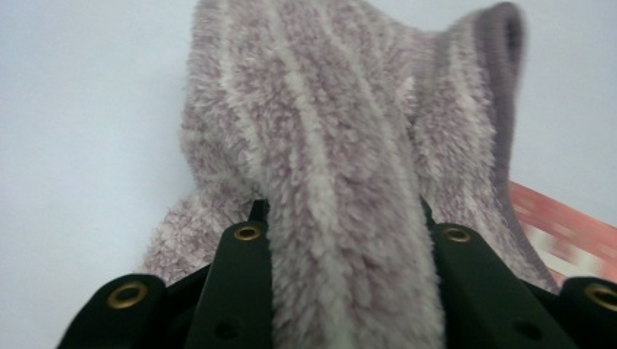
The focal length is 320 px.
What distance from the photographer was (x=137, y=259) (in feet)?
0.359

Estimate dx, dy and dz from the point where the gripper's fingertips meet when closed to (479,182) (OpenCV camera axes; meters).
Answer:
(0.045, -0.004, -0.014)

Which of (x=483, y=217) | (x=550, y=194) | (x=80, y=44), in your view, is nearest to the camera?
(x=483, y=217)

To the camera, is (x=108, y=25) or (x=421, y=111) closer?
(x=421, y=111)

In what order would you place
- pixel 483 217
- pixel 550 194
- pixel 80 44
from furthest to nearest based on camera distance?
pixel 80 44 > pixel 550 194 > pixel 483 217

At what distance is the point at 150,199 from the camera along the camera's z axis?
4.87 inches

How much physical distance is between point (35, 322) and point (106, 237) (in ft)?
0.107

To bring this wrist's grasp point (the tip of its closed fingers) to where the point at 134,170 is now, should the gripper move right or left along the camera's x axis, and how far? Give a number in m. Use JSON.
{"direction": "left", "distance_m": 0.080}

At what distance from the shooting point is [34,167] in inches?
5.05

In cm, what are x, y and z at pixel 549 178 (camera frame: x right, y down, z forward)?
(10.1, 0.2, 13.1)

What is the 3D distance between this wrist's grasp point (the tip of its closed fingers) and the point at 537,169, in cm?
9.1

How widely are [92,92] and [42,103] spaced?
0.021 metres

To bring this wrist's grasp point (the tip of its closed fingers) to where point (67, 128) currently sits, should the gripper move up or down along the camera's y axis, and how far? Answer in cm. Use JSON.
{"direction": "up", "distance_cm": 2.6}

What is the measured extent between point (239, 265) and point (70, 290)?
8.6 cm

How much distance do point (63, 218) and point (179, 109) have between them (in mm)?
62

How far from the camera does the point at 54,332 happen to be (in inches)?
4.09

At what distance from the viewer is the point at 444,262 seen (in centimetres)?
6.5

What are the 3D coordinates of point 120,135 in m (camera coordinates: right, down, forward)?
(-0.081, -0.016, 0.135)

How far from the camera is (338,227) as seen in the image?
0.062 metres

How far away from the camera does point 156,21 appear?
165 millimetres

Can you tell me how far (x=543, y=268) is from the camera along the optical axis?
0.311 ft

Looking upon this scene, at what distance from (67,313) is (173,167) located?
6.1cm

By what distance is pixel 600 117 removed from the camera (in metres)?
0.145

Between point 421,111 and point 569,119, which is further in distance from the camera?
point 569,119

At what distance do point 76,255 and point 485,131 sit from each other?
14.8 cm

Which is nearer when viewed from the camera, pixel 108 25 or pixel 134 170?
pixel 134 170

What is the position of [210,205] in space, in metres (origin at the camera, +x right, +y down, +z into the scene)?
(-0.029, 0.009, 0.094)
